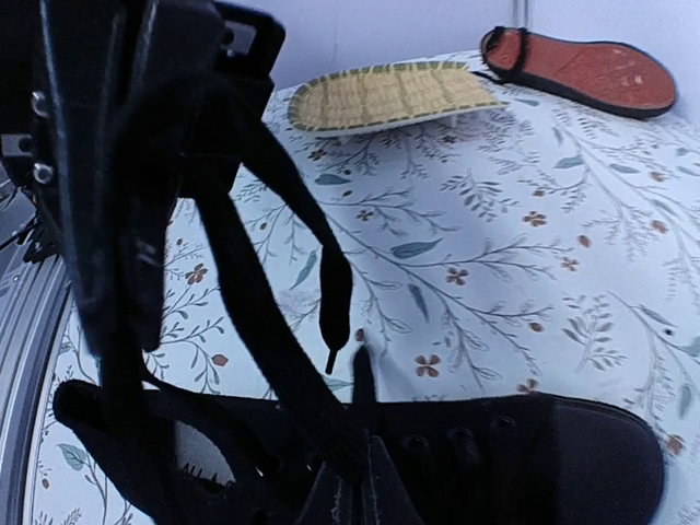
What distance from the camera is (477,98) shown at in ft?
1.075

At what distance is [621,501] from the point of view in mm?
85

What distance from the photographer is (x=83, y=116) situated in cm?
5.0

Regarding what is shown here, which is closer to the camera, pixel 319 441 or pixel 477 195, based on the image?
pixel 319 441

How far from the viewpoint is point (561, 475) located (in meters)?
0.097

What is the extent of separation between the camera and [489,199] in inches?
10.36

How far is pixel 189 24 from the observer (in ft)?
0.232

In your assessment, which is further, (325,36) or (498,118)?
(325,36)

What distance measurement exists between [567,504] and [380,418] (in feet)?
0.249

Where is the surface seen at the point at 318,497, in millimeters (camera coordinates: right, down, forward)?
(-7, 47, 64)

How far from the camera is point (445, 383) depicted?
176 millimetres

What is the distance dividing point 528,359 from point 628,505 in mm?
96

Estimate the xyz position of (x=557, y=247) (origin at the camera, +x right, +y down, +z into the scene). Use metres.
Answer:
(0.135, -0.008, 0.220)

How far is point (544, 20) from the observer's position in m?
0.505

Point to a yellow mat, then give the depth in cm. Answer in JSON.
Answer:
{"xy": [383, 97], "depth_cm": 39.4}

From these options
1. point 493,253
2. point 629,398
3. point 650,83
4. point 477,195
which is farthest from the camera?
point 650,83

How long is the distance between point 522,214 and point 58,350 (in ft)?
1.226

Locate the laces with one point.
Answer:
(248, 284)

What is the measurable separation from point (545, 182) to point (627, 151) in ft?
0.388
